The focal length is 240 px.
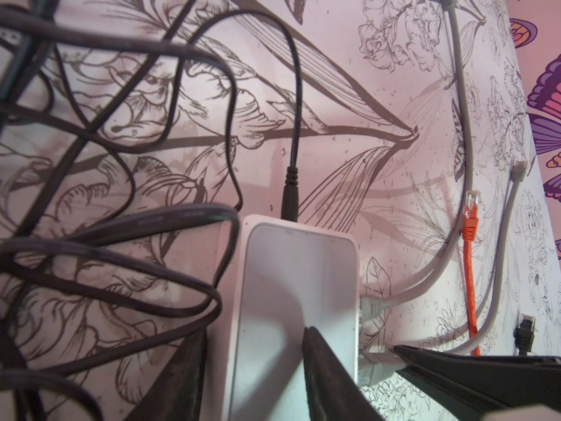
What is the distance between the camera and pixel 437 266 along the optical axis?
0.224m

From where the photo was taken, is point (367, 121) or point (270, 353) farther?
point (367, 121)

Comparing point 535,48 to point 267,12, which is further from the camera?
point 535,48

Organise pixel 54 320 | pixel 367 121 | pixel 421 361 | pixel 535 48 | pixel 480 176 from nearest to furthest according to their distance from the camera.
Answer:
pixel 54 320 < pixel 421 361 < pixel 367 121 < pixel 480 176 < pixel 535 48

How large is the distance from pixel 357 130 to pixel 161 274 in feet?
0.501

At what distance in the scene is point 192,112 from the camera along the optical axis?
0.332 feet

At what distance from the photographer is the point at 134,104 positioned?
0.087 m

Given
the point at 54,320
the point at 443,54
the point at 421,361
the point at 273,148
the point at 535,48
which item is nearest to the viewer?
the point at 54,320

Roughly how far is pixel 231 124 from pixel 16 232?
0.088m

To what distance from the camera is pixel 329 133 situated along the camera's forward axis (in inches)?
6.10

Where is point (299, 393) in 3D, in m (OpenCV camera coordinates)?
(0.007, 0.065, 0.092)

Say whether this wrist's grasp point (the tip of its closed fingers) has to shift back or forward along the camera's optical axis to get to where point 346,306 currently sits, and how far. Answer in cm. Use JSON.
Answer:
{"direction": "forward", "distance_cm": 2.0}

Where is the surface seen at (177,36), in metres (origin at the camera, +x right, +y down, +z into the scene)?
(-0.046, -0.072, 0.099)

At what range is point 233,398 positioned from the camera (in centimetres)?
7.8

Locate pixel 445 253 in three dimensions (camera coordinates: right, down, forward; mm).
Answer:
(150, 37, 237)

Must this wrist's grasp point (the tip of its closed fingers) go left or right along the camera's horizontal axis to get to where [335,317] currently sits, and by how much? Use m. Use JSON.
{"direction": "right", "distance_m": 0.035}

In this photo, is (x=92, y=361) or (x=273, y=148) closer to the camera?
(x=92, y=361)

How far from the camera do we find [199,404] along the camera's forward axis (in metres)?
0.081

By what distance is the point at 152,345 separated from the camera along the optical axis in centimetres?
8.4

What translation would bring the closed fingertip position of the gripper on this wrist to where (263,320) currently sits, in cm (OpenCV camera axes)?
(0.5, -1.1, -0.6)

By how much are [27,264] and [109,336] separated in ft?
0.110

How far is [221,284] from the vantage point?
97 millimetres

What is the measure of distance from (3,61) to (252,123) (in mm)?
91

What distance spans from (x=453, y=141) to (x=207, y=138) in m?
0.278

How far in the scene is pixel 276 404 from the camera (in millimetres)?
86

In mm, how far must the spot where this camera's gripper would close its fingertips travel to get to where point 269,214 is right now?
55

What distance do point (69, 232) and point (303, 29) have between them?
16.2 centimetres
